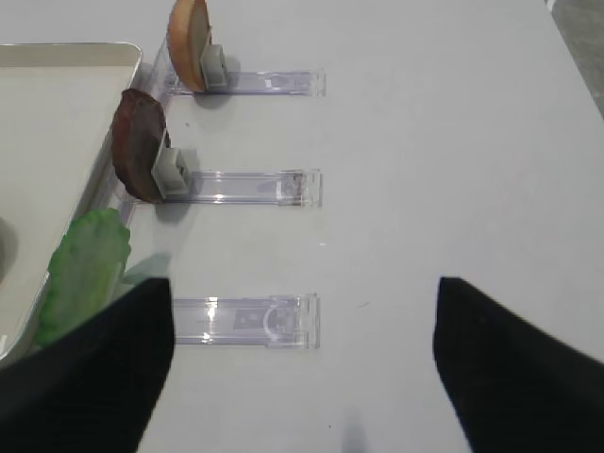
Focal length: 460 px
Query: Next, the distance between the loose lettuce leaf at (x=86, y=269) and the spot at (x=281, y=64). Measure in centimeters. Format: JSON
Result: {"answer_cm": 33.6}
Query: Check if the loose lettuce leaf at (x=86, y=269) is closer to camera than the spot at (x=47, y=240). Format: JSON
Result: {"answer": true}
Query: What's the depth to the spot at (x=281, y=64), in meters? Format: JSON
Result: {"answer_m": 0.528}
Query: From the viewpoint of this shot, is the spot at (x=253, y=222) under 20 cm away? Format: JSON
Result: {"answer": false}
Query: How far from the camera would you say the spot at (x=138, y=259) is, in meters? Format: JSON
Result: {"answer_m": 0.379}
